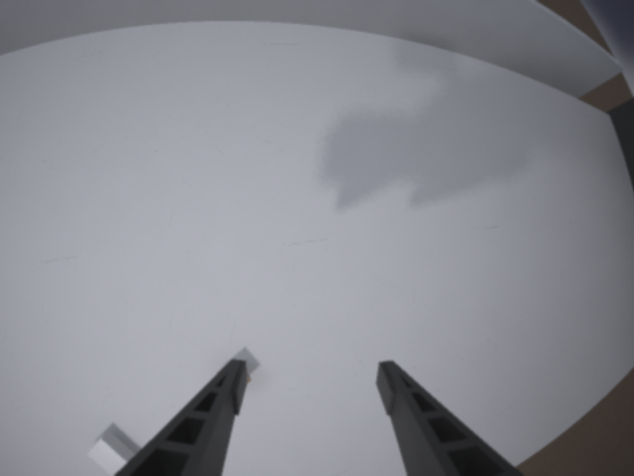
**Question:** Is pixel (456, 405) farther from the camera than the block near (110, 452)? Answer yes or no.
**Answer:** Yes

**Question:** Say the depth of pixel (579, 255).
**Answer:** 0.452 meters

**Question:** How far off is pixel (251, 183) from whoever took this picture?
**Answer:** 0.316 meters

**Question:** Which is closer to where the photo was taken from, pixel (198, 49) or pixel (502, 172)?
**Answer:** Pixel (198, 49)

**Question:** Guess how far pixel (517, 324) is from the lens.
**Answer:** 0.381 meters

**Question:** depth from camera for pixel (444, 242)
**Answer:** 0.366 meters

